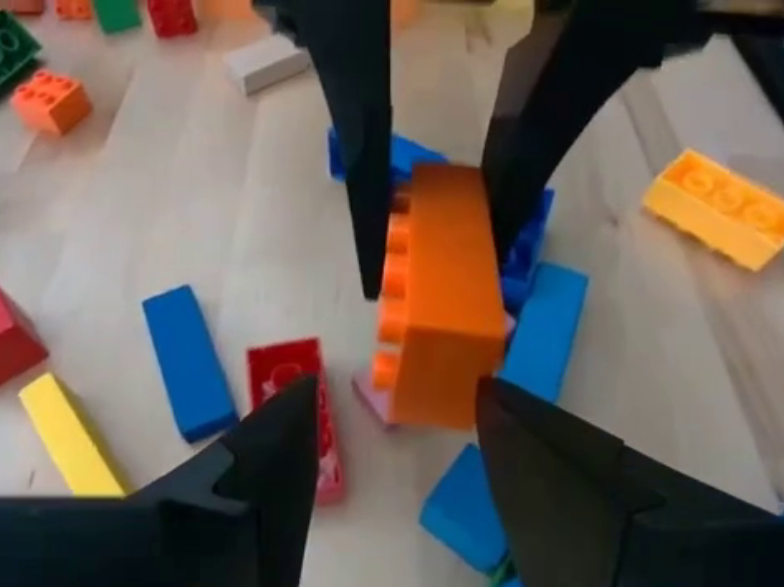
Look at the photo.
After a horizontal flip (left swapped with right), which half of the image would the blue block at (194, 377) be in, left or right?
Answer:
right
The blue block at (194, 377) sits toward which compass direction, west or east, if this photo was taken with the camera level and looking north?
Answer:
west
